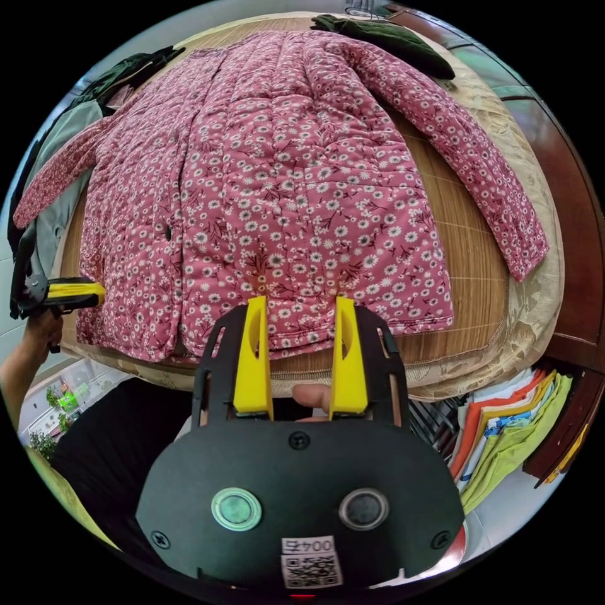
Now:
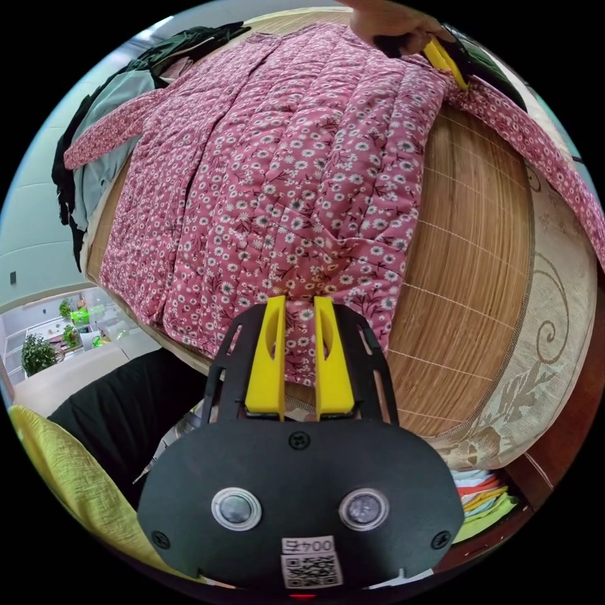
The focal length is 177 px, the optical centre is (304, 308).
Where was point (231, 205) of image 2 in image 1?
[248, 178]
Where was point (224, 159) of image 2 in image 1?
[216, 143]
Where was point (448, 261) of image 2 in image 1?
[441, 193]
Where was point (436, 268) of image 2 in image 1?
[436, 200]
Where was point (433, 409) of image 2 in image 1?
[478, 318]
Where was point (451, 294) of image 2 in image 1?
[454, 220]
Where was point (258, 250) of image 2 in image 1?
[293, 213]
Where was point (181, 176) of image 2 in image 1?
[166, 173]
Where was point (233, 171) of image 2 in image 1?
[235, 149]
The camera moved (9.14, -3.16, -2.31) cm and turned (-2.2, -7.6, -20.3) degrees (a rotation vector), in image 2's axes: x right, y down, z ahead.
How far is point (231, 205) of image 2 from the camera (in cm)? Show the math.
Match in image 1: (248, 178)
Lens distortion: too large to triangulate
Depth ≈ 16.4 cm
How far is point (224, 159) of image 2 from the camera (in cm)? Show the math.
Match in image 1: (216, 143)
Lens distortion: too large to triangulate
Depth ≈ 15.6 cm
